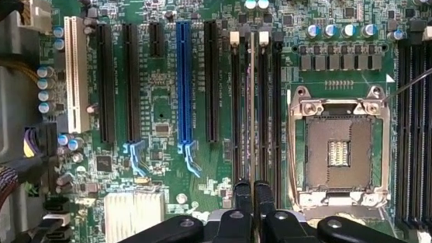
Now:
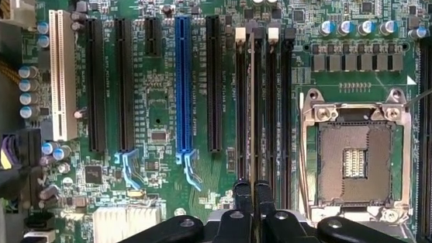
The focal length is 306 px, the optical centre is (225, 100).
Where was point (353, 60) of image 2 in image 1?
[336, 60]
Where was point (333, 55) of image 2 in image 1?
[319, 56]
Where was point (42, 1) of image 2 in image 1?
[57, 8]
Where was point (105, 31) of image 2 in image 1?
[113, 34]
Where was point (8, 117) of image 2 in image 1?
[28, 112]
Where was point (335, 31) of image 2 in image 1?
[321, 34]
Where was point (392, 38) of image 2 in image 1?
[373, 40]
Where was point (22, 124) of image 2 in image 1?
[41, 118]
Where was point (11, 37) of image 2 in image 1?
[30, 41]
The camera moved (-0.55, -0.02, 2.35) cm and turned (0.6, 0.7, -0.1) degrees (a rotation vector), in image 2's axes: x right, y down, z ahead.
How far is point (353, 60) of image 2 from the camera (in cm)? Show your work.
Same point in image 1: (336, 60)
Lens distortion: small
Without the rotation = (336, 60) rotated by (-0.6, -0.7, 0.1) degrees = (332, 64)
Shift in x = 332 - 353 = -21 px
Pixels from centre = 332 - 225 = 107 px
Depth = (focal length * move right - pixels from centre * move ahead) / shift = (306 * (-0.55) - 107 * 2.35) / (-21) = (-168.3 - 251.45) / (-21) = -419.75 / (-21) = 20.0 cm
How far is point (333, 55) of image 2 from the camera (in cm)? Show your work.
Same point in image 1: (319, 56)
Lens distortion: small
Without the rotation = (319, 56) rotated by (-0.6, -0.7, 0.1) degrees = (315, 60)
Shift in x = 315 - 333 = -18 px
Pixels from centre = 315 - 225 = 90 px
Depth = (focal length * move right - pixels from centre * move ahead) / shift = (306 * (-0.55) - 90 * 2.35) / (-18) = (-168.3 - 211.5) / (-18) = -379.8 / (-18) = 21.1 cm
